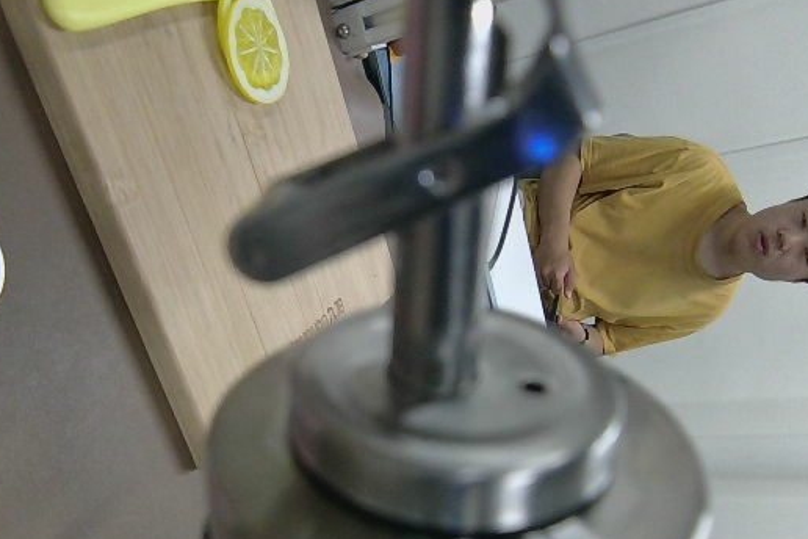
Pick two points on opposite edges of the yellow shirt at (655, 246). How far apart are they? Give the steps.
Physical span ≈ 51.9 cm
Opposite edges: (644, 345), (668, 138)
Span in the image = √((668 - 644)² + (345 - 138)²) = 208 px
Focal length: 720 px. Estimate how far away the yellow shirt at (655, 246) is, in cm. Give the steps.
Depth = focal length · physical span / span in the image = 720 · 51.9 / 208 = 179.7 cm
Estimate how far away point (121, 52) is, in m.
0.328
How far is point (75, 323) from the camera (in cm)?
31.4
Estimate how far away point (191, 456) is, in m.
0.366
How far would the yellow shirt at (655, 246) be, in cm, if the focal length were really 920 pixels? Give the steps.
Depth = focal length · physical span / span in the image = 920 · 51.9 / 208 = 229.6 cm
